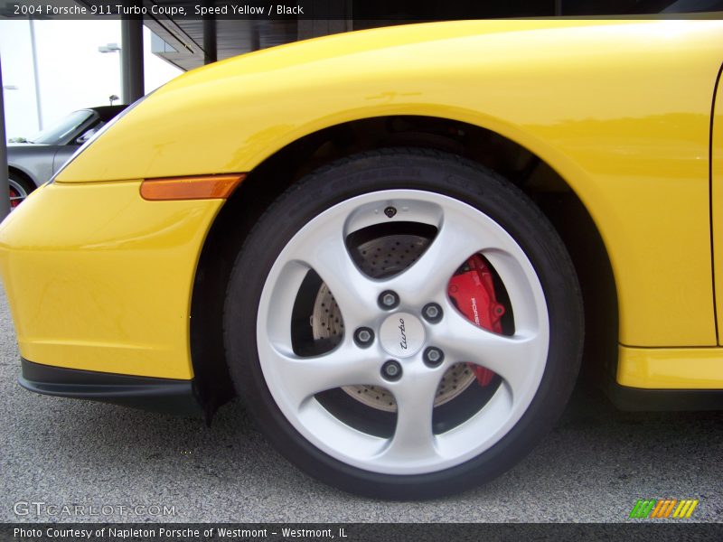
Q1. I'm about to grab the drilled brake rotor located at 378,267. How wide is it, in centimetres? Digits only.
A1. 32.1

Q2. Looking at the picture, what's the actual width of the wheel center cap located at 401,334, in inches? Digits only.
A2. 3.0

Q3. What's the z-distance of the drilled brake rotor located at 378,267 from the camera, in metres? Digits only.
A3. 1.716

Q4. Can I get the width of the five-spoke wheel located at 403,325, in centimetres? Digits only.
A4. 62.1

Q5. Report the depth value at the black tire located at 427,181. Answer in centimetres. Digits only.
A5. 157.4

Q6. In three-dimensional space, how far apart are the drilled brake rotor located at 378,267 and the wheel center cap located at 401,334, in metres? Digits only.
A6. 0.169

